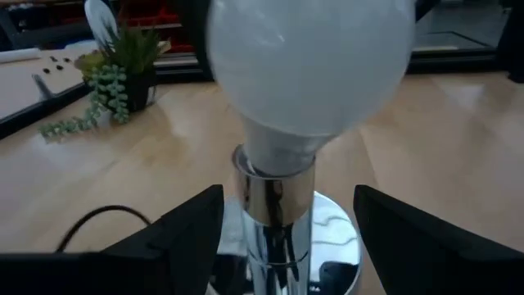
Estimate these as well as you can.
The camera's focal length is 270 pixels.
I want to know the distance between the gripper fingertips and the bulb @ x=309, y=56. 63 millimetres
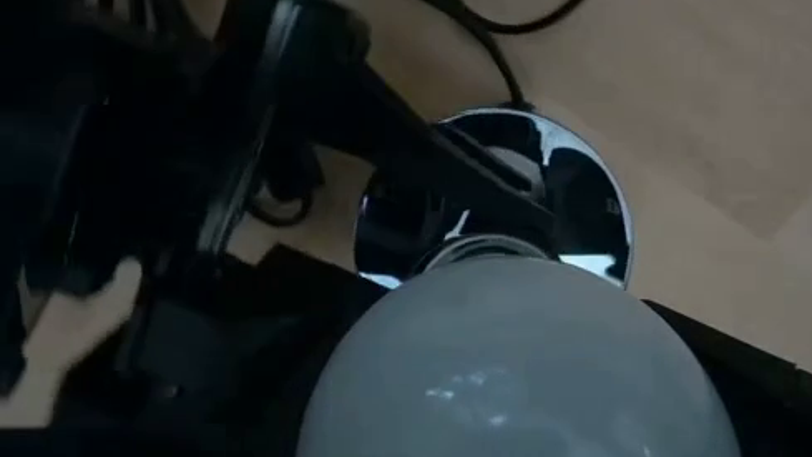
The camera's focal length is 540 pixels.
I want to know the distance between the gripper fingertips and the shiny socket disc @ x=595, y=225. 93 millimetres
